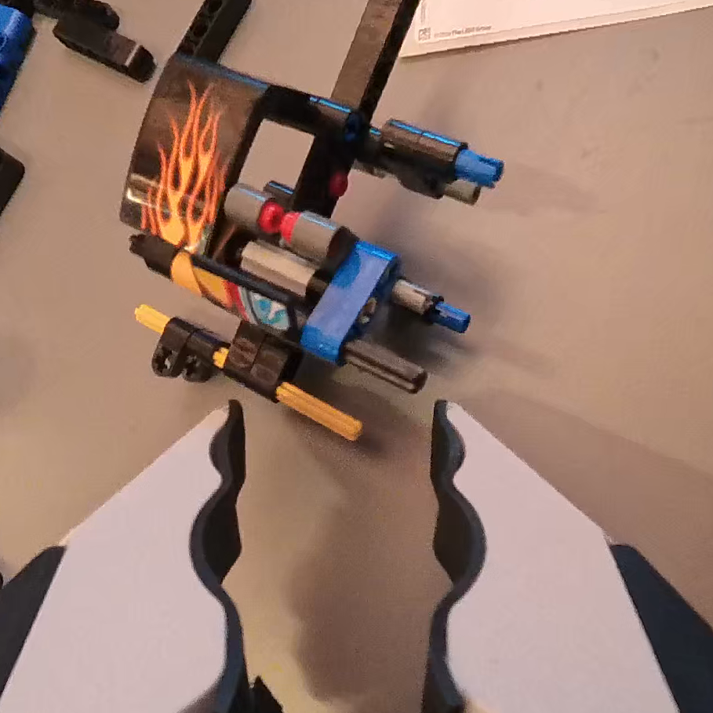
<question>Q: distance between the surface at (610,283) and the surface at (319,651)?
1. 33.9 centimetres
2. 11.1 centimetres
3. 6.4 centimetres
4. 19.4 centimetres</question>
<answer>2</answer>
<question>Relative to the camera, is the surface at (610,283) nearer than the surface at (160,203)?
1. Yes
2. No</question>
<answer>2</answer>
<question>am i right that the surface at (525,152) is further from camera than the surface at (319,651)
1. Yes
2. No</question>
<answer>1</answer>
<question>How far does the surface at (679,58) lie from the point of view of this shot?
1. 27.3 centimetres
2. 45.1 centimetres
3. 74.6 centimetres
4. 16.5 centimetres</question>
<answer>4</answer>
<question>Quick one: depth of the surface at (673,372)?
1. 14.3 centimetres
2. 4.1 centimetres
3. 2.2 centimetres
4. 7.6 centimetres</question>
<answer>1</answer>
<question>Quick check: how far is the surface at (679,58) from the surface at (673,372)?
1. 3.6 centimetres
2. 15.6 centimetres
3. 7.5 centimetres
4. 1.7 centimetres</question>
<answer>3</answer>
